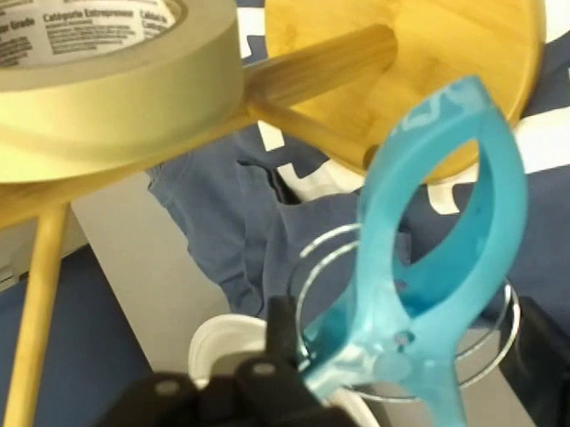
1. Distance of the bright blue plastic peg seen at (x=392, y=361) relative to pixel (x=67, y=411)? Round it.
90 centimeters.
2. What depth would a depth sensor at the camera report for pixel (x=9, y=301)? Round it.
103 centimeters.
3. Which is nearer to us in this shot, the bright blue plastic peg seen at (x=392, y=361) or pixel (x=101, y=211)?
The bright blue plastic peg seen at (x=392, y=361).
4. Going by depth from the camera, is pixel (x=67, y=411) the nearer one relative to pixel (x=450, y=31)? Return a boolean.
False
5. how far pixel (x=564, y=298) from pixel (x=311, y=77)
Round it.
18 centimeters.
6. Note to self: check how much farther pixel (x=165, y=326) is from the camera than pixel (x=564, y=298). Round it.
28 centimeters.
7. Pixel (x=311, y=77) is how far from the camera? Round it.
27 centimeters.
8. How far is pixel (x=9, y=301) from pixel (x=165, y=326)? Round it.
55 centimeters.
